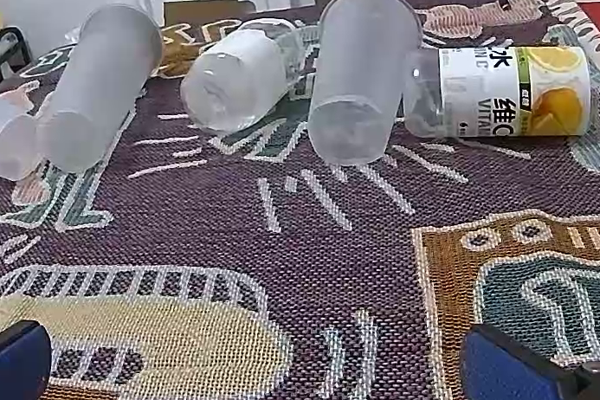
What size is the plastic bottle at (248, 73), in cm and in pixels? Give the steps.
Physical size ≈ 11.1 cm
Edges: (190, 113), (301, 38)
Size in the image = √((301 − 190)² + (113 − 38)²) = 134 px
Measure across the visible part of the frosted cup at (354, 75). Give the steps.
Physical size ≈ 6.2 cm
Edges: (315, 71), (403, 82)
Size in the image = √((403 − 315)² + (82 − 71)²) = 89 px
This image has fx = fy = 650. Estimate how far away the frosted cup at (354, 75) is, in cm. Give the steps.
Distance from the camera = focal length × physical size ÷ size in the image = 650 × 6.2 ÷ 89 = 45.3 cm
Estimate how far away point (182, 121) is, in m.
0.541
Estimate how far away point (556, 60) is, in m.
0.386
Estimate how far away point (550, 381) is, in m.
0.092
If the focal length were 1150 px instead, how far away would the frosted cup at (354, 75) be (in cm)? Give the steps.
Distance from the camera = focal length × physical size ÷ size in the image = 1150 × 6.2 ÷ 89 = 80.1 cm
